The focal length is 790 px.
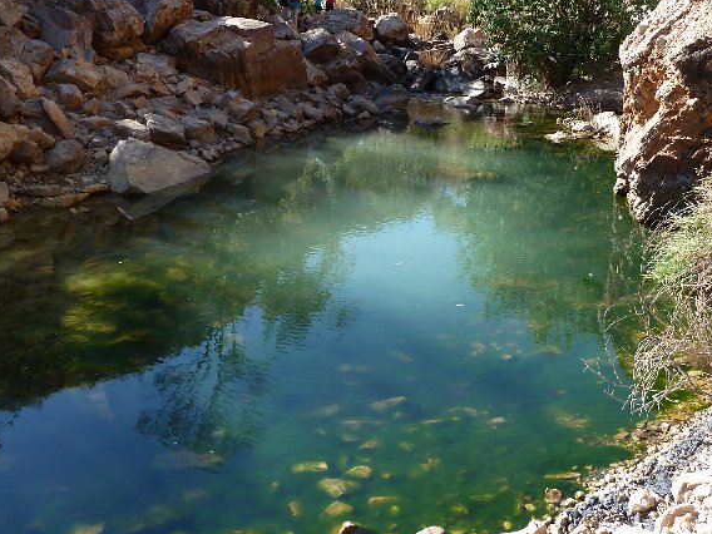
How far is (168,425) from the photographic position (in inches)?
263

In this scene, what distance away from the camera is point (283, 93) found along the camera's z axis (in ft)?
62.6

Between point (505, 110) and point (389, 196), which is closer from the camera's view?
point (389, 196)

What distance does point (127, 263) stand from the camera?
397 inches

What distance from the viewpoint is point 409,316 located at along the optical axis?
28.2ft

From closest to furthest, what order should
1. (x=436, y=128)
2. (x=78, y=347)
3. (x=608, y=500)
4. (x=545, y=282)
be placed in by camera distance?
1. (x=608, y=500)
2. (x=78, y=347)
3. (x=545, y=282)
4. (x=436, y=128)

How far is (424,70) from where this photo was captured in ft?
79.3

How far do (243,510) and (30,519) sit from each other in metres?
1.43

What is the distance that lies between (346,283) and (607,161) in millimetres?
7956

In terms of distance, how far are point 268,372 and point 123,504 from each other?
83.8 inches

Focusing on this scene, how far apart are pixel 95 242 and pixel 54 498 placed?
219 inches

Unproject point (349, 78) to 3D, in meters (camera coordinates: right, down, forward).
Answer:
(-0.19, -5.18, 21.64)

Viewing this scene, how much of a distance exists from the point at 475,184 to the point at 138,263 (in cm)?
656

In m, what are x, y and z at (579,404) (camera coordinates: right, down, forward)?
(1.90, 1.16, 6.69)

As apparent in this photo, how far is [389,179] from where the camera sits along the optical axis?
48.0 feet

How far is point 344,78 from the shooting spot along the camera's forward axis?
2150 centimetres

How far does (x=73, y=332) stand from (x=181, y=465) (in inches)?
110

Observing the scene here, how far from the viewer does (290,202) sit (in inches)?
516

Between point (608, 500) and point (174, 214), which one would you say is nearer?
point (608, 500)

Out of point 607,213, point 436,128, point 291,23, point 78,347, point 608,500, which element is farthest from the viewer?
point 291,23

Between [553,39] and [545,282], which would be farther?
[553,39]

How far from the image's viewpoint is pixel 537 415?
21.5 feet

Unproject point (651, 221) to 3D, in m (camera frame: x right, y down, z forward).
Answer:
(4.16, -0.64, 10.99)
